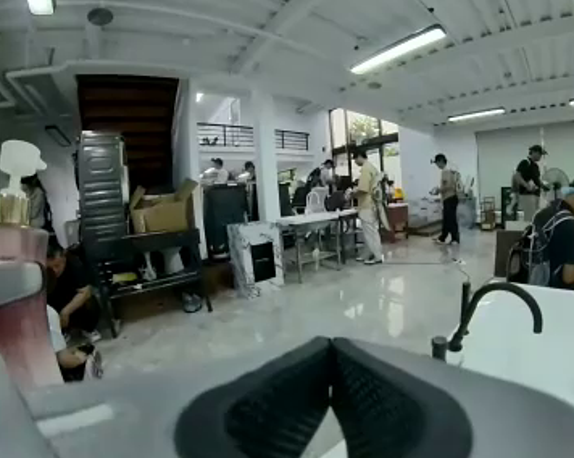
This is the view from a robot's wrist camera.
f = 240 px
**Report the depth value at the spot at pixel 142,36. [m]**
Its depth is about 2.05 m.

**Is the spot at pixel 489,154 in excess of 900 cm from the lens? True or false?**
False

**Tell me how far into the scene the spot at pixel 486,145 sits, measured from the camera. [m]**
Roughly 4.35 m.

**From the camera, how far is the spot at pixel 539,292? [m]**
Roughly 0.78 m.

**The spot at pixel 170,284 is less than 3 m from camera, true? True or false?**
True

